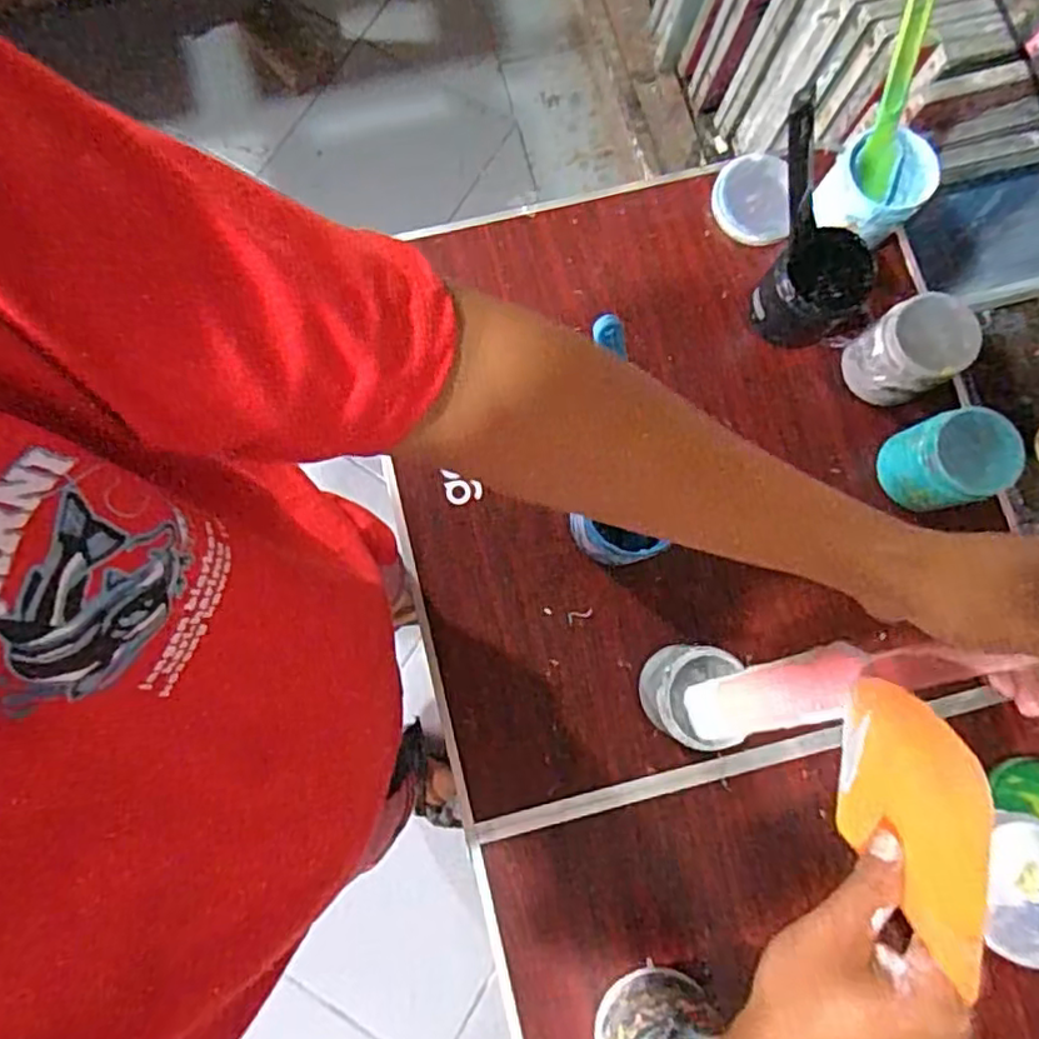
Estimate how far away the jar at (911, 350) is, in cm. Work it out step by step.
Endpoints: (844, 385), (976, 315)
Real size ≈ 14.5 cm
Size in pixels = √((976 - 844)² + (385 - 315)²) = 149 px
Focal length ≈ 740 px
Depth = focal length · real size / size in pixels = 740 · 14.5 / 149 = 72.0 cm
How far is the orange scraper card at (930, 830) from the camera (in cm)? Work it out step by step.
Endpoints: (864, 679), (973, 1005)
Real size ≈ 16.3 cm
Size in pixels = √((973 - 864)² + (1005 - 679)²) = 344 px
Depth = focal length · real size / size in pixels = 740 · 16.3 / 344 = 35.1 cm
